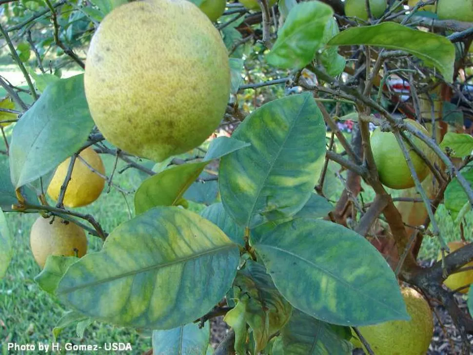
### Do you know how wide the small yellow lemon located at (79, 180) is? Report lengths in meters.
About 0.067 m.

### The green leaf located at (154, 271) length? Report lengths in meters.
0.120 m.

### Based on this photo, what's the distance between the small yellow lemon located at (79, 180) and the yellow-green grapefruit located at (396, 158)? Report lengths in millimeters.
Roughly 341 mm in a straight line.

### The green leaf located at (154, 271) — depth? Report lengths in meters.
0.497 m or so.

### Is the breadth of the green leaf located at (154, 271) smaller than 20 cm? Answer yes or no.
Yes.

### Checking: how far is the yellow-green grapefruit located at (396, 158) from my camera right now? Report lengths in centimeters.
I'd say 73.6 cm.

